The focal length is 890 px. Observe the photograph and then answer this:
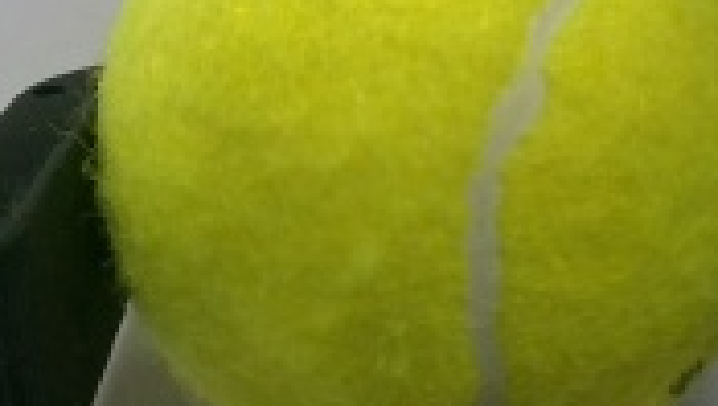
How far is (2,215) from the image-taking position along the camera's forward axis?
2.65 inches

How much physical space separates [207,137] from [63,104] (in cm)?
3.3

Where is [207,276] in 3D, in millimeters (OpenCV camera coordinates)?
(-11, 5, 62)

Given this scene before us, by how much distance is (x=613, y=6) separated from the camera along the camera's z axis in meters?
0.056

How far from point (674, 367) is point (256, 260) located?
0.031m

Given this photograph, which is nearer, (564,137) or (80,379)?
(564,137)

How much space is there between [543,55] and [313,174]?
0.016 metres

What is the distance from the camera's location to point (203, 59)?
5.9cm

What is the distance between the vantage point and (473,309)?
5.7cm

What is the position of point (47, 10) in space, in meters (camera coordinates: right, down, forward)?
(-0.049, -0.030, 0.139)

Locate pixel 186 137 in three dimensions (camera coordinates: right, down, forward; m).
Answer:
(-0.012, -0.004, 0.060)

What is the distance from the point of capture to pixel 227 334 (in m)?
0.063

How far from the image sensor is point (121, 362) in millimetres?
115

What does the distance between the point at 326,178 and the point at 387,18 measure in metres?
0.011

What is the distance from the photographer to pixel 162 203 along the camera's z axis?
2.48 inches

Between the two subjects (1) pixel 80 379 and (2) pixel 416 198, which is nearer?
(2) pixel 416 198

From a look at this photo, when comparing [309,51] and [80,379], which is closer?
[309,51]

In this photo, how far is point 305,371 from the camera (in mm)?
62

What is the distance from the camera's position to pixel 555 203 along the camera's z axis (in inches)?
2.17

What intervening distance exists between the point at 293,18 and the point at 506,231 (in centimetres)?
1.9
